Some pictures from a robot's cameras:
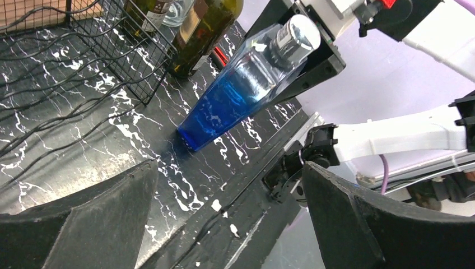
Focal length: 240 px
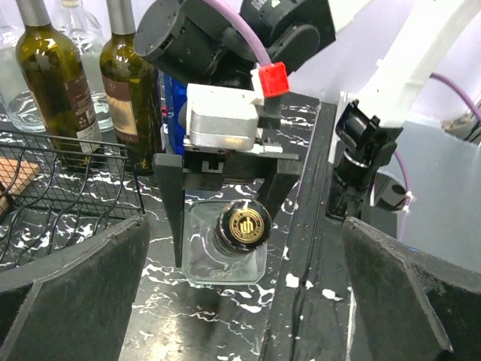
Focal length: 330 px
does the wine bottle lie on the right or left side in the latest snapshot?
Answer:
left
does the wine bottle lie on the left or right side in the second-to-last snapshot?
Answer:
left
